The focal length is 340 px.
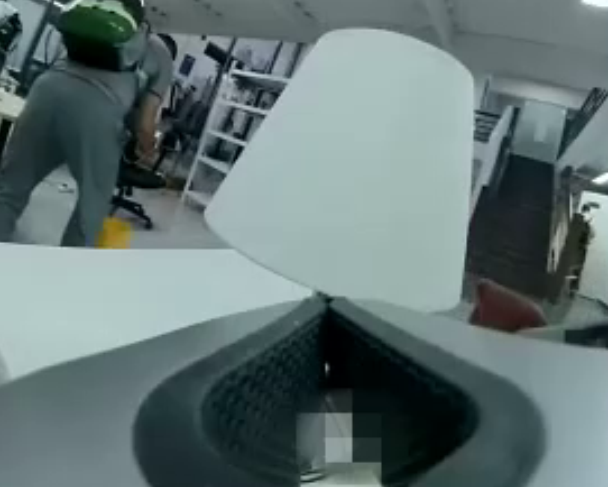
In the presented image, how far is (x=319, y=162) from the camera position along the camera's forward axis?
194 mm

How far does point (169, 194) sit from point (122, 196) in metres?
1.457

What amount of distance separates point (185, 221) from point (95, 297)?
3.197 meters

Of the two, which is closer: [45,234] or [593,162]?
[45,234]

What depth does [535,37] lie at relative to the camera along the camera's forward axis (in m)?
2.362

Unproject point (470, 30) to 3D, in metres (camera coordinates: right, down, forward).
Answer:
(1.723, -2.080, 2.725)

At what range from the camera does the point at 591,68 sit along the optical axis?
7.252 ft

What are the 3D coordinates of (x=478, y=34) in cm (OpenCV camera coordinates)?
(182.0, -203.3, 272.7)

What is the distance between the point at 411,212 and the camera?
191mm

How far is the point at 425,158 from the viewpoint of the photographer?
193 millimetres

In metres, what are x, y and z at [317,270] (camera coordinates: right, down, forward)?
(0.007, 0.015, 0.186)

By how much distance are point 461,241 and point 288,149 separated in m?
0.130

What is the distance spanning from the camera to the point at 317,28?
152.25 inches

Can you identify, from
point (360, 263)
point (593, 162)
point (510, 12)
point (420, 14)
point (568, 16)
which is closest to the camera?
point (360, 263)

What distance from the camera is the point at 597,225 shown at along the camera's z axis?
3.814 metres

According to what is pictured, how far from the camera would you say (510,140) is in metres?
5.415

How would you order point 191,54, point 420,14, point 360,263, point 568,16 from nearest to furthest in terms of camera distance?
point 360,263 → point 568,16 → point 420,14 → point 191,54

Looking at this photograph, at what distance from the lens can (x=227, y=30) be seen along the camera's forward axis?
4396mm

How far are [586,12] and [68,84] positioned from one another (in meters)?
3.437

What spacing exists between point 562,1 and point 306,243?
10.125 feet

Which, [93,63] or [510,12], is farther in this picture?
[510,12]

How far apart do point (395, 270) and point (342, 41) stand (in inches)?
6.27

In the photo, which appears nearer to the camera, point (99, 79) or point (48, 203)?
point (99, 79)
